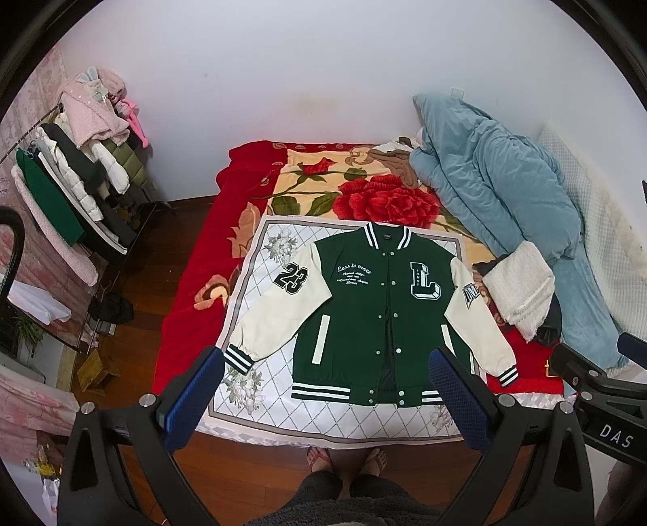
closer one (the spot at pixel column 299, row 435, the spot at pixel column 358, row 141) ... spot at pixel column 299, row 435
closer one (the spot at pixel column 317, row 314, the spot at pixel column 347, row 142) ... spot at pixel column 317, row 314
closer one (the spot at pixel column 238, row 373, the spot at pixel column 235, row 148) ... spot at pixel column 238, row 373
measured depth of the spot at pixel column 394, row 344 (centimetres) ... 65.3
the spot at pixel column 394, row 344 to the spot at pixel column 235, row 148 dist (centimetres) ... 129.5
real distance the spot at pixel column 299, row 435 to the spot at pixel column 238, row 373 (centimetres) ... 23.6
